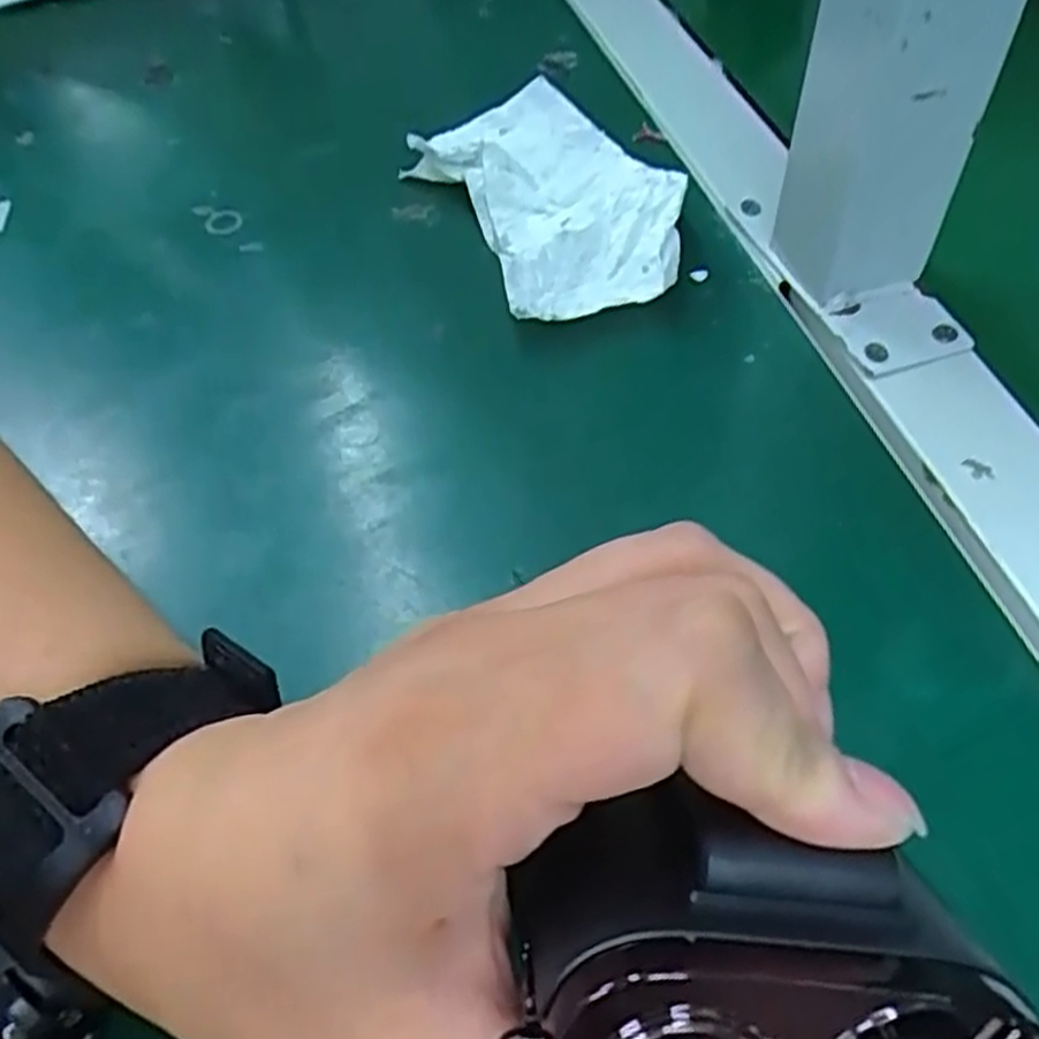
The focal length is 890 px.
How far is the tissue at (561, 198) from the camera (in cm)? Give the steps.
Endpoints: (487, 111), (646, 303)
Physical size ≈ 9.1 cm
Apparent size = √((646 − 487)² + (303 − 111)²) = 249 px
Distance from the camera = focal length × physical size / apparent size = 890 × 9.1 / 249 = 32.5 cm
